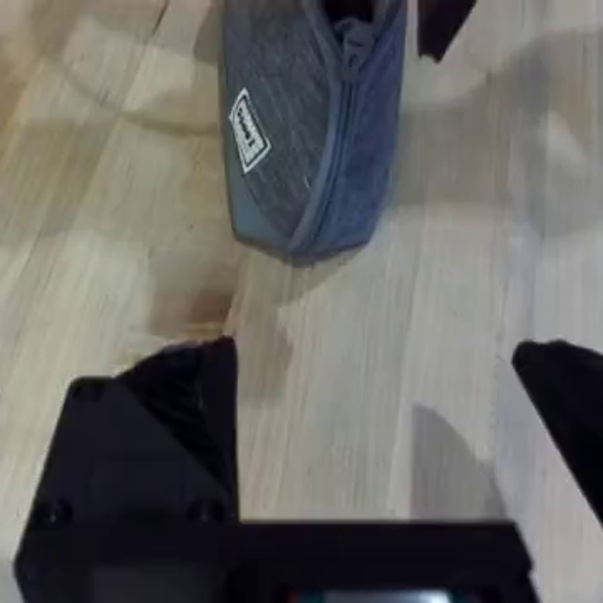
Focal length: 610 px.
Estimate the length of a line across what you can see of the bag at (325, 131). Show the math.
True size ≈ 8.6 cm
Edge pixels: (223, 131), (396, 131)
Size in pixels = 396 − 223 = 173 px
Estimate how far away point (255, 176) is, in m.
0.297
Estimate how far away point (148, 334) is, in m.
0.299
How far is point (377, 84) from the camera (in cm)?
26.9
